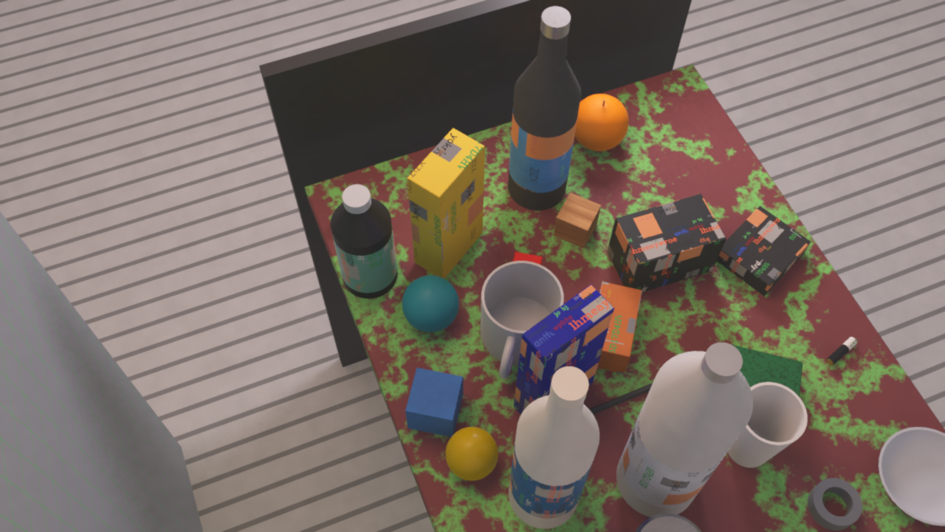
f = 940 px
Kindly provide the distance between the spot at pixel column 577, row 498 and the block located at column 434, row 402.
(a) 184 millimeters
(b) 300 millimeters
(c) 113 millimeters
(a)
Tell me the distance from the viewpoint to the bottle located at column 684, row 429.
(a) 1668 millimeters
(b) 804 millimeters
(b)
Tell me how far it is between the spot at pixel column 365, row 257 and the bottle located at column 684, row 429.
(a) 201 millimeters
(b) 420 millimeters
(b)
What's the range from the camera to the block located at column 434, row 402?
(a) 329 millimeters
(b) 1016 millimeters
(c) 1785 millimeters
(d) 578 millimeters
(b)
Is the spot at pixel column 577, row 498 more distant from the camera than 600 millimeters?
(a) Yes
(b) No
(a)
Report the point-to-point distance between the spot at pixel column 265, row 298 and the spot at pixel column 740, row 270.
(a) 2210 millimeters
(b) 1064 millimeters
(b)
How far away does the spot at pixel column 265, row 298 sit from the point where this was shot?
(a) 2661 millimeters
(b) 3727 millimeters
(c) 1899 millimeters
(d) 1356 millimeters
(c)
Which is at a greater distance from the camera, the spot at pixel column 677, row 531 or the spot at pixel column 740, row 270?
(a) the spot at pixel column 740, row 270
(b) the spot at pixel column 677, row 531
(a)
